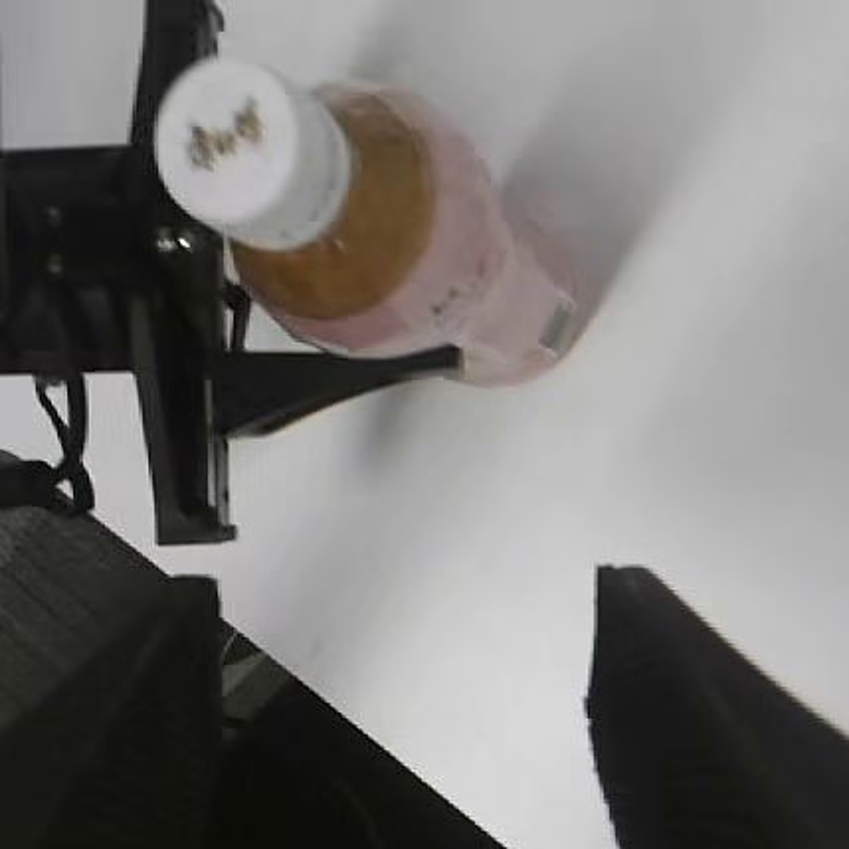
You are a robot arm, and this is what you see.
Question: Are my fingertips within 5 cm of the cap seen at (250,149)? (yes/no)
Answer: No

